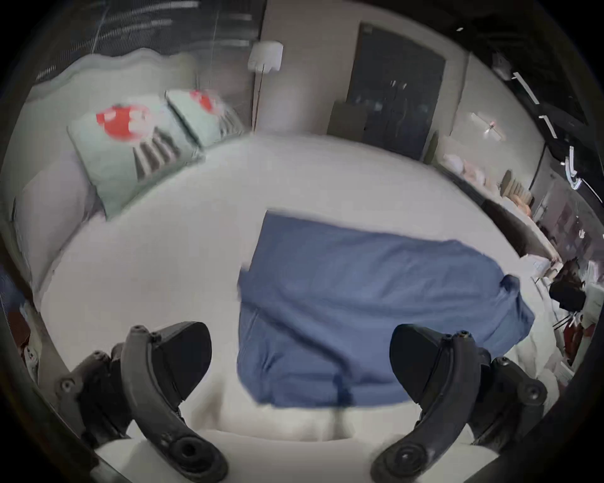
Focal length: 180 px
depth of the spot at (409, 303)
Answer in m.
0.231 m.
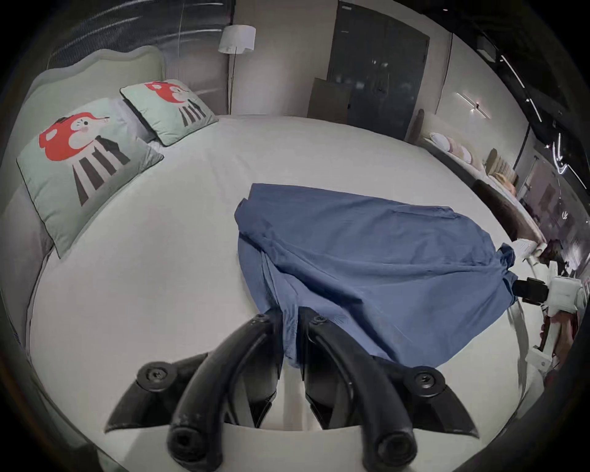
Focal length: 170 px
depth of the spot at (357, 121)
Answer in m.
2.173 m.
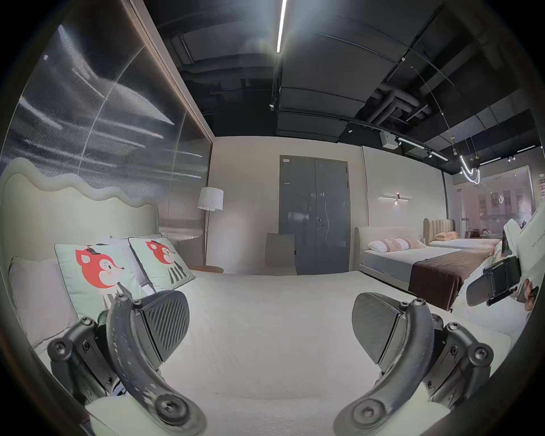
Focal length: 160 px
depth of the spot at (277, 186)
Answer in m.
2.970 m.
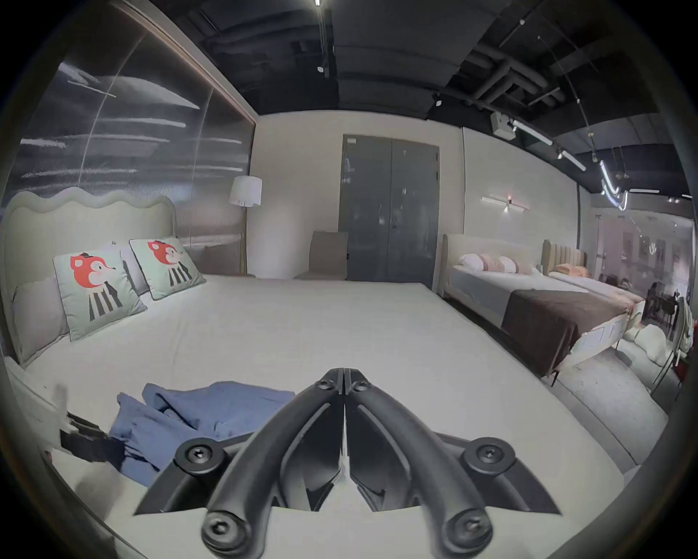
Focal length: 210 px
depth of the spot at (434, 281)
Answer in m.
2.978 m.
